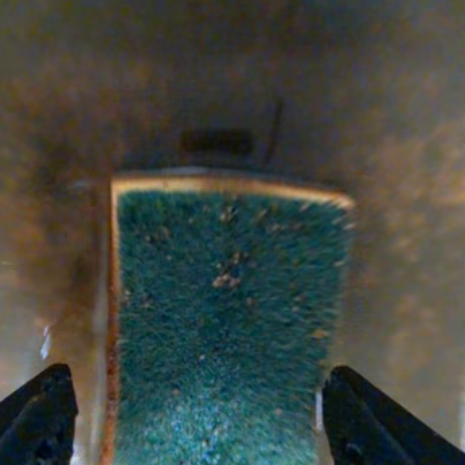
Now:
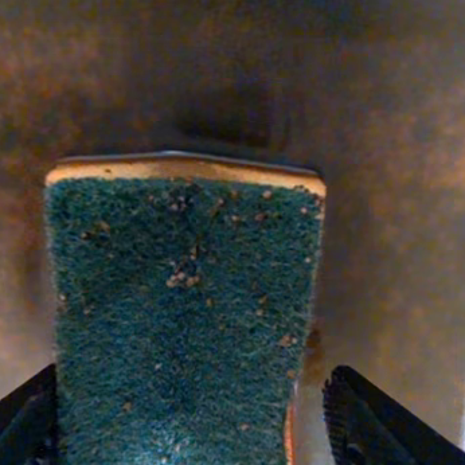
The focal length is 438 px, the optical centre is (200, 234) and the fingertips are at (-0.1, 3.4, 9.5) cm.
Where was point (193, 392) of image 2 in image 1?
[232, 381]
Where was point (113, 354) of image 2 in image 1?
[166, 344]
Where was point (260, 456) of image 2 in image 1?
[291, 437]
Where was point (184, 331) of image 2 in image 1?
[226, 326]
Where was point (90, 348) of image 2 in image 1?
[148, 338]
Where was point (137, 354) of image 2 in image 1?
[186, 345]
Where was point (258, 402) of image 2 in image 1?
[293, 388]
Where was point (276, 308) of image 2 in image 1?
[310, 305]
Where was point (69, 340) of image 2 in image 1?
[130, 330]
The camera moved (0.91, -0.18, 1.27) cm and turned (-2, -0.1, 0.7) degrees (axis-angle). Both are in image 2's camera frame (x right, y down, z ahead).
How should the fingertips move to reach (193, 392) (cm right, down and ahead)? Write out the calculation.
Same point in image 1: (232, 381)
Lens distortion: small
With the camera's turn undone = (232, 381) rotated by (2, 0.1, -0.7) degrees = (234, 364)
Disparity in x = 234 − 193 = 41 px
Pixels from centre = 234 − 200 = 34 px
Depth = (focal length × move right − pixels from centre × move ahead) / disparity = (438 × 0.91 − 34 × 1.27) / 41 = (398.58 − 43.18) / 41 = 355.4 / 41 = 8.7 cm
Right of the camera = (x − centre x) × depth / focal length = (193 − 200) × 8.7 / 438 = -0.1 cm
Down from the camera = (y − centre y) × depth / focal length = (392 − 234) × 8.7 / 438 = 3.1 cm
Offset = (right, down, depth) − fingertips = (-0.1, 3.1, 8.7) − (-0.1, 3.4, 9.5) = (0.0, -0.3, -0.8) cm
If I closed now, would that point be between the fingertips? yes
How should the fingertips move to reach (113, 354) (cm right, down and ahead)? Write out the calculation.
Same point in image 1: (166, 344)
Lens distortion: small
With the camera's turn undone = (166, 344) rotated by (2, 0.1, -0.7) degrees = (168, 328)
Disparity in x = 168 − 113 = 55 px
Pixels from centre = 168 − 200 = -32 px
Depth = (focal length × move right − pixels from centre × move ahead) / disparity = (438 × 0.91 − (-32) × 1.27) / 55 = (398.58 − (-40.64)) / 55 = 439.22 / 55 = 8.0 cm
Right of the camera = (x − centre x) × depth / focal length = (113 − 200) × 8.0 / 438 = -1.6 cm
Down from the camera = (y − centre y) × depth / focal length = (354 − 234) × 8.0 / 438 = 2.2 cm
Offset = (right, down, depth) − fingertips = (-1.6, 2.2, 8.0) − (-0.1, 3.4, 9.5) = (-1.5, -1.2, -1.5) cm
If I closed now, would that point be between the fingertips? maybe
